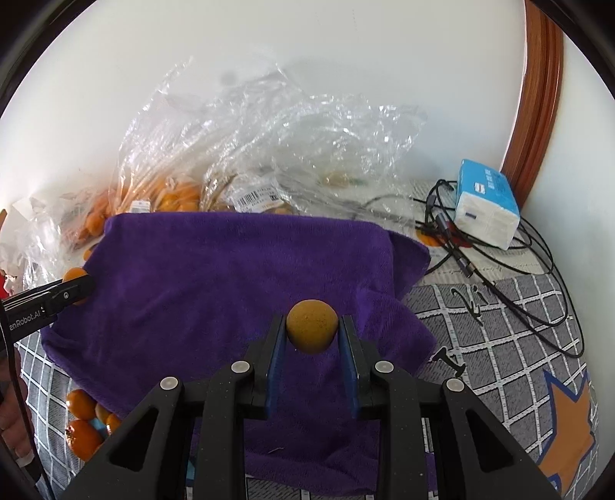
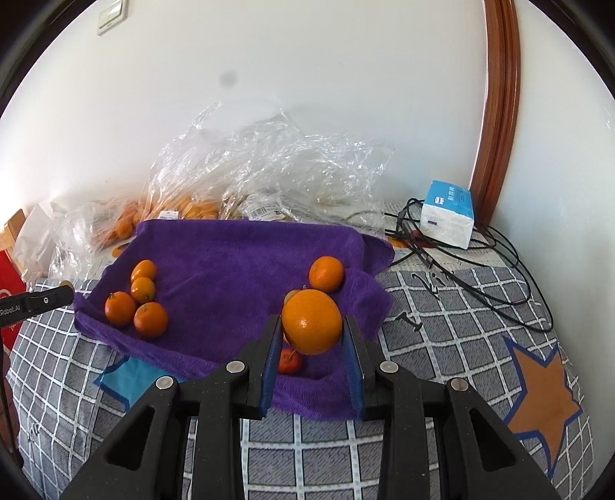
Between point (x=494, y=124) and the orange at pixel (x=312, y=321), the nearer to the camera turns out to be the orange at pixel (x=312, y=321).
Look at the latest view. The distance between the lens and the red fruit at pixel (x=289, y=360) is eighteen centimetres.
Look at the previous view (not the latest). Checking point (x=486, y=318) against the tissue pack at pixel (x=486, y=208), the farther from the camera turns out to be the tissue pack at pixel (x=486, y=208).
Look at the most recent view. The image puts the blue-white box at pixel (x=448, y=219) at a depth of thirty-two centimetres.
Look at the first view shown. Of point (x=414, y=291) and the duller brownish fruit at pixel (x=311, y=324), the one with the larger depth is point (x=414, y=291).
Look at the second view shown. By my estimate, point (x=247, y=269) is twenty-nine centimetres from the camera.
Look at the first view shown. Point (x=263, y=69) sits twenty-three centimetres from the camera.
